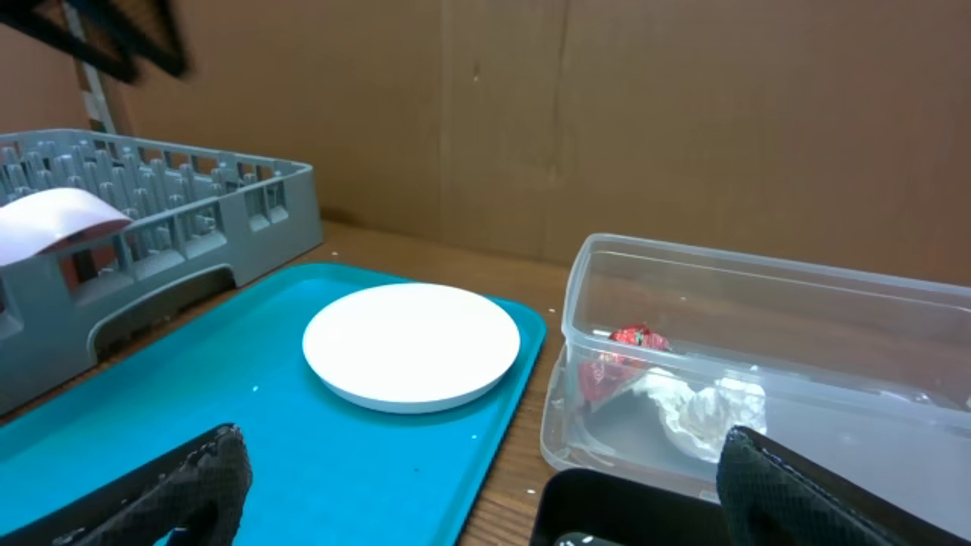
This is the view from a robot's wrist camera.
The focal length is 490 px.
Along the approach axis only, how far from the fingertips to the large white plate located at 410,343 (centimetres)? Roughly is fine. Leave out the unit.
30
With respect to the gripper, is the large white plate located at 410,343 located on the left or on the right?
left
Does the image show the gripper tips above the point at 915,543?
yes
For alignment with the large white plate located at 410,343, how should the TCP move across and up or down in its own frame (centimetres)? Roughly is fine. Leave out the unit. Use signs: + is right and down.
(-7, 17)
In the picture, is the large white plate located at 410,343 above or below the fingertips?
above
